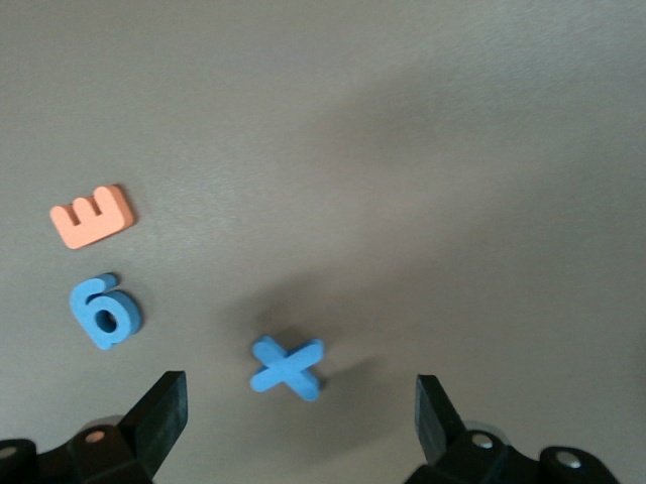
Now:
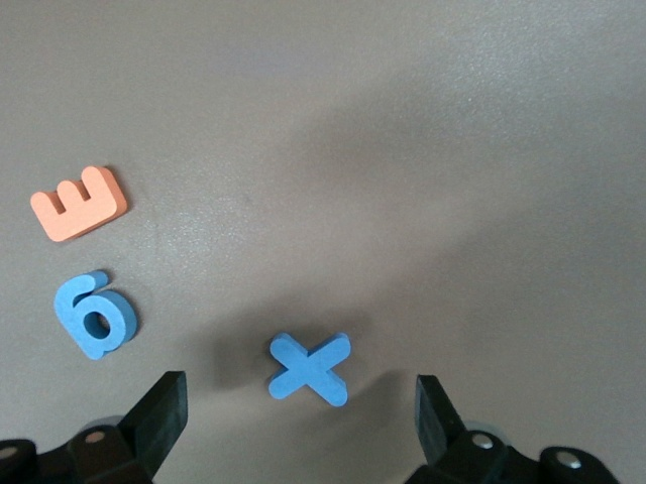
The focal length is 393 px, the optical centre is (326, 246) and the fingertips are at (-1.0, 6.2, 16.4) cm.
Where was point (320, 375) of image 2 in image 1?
[295, 374]
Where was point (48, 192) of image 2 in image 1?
[65, 206]
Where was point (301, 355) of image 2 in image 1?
[279, 356]
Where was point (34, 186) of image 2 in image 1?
[53, 199]
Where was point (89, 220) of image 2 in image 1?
[100, 232]
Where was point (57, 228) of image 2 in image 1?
[72, 237]
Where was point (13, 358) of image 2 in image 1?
[35, 343]
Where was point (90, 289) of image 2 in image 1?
[100, 291]
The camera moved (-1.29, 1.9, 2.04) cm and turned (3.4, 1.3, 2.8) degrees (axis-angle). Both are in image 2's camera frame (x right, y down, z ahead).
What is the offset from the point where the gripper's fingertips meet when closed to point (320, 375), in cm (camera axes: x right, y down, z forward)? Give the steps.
Match in image 1: (295, 374)
Lens distortion: small
With the camera's turn undone = (295, 374) rotated by (-3.4, -1.3, -2.8) degrees = (292, 402)
Disparity in x = 292 - 320 = -28 px
Pixels from centre = 292 - 326 = -34 px
Depth = (focal length × move right - pixels from centre × move ahead) / disparity = (393 × (-1.29) - (-34) × 2.04) / (-28) = (-506.97 - (-69.36)) / (-28) = -437.61 / (-28) = 15.6 cm
Right of the camera = (x - centre x) × depth / focal length = (320 - 326) × 15.6 / 393 = -0.2 cm
Down from the camera = (y - centre y) × depth / focal length = (375 - 246) × 15.6 / 393 = 5.1 cm
From the fingertips = (right, down, depth) - fingertips = (-0.2, 5.1, 15.6) - (-1.0, 6.2, 16.4) = (0.8, -1.1, -0.8) cm
Between the fingers? maybe
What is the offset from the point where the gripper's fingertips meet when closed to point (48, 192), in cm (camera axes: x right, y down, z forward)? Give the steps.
Match in image 1: (65, 206)
Lens distortion: small
With the camera's turn undone = (65, 206) rotated by (-3.4, -1.3, -2.8) degrees = (52, 242)
Disparity in y = 242 - 192 = 50 px
Pixels from centre = 242 - 246 = -4 px
Depth = (focal length × move down - pixels from centre × move ahead) / disparity = (393 × 1.9 - (-4) × 2.04) / 50 = (746.7 - (-8.16)) / 50 = 754.86 / 50 = 15.1 cm
Right of the camera = (x - centre x) × depth / focal length = (48 - 326) × 15.1 / 393 = -10.7 cm
Down from the camera = (y - centre y) × depth / focal length = (192 - 246) × 15.1 / 393 = -2.1 cm
From the fingertips = (right, down, depth) - fingertips = (-10.7, -2.1, 15.1) - (-1.0, 6.2, 16.4) = (-9.7, -8.3, -1.3) cm
Between the fingers? no
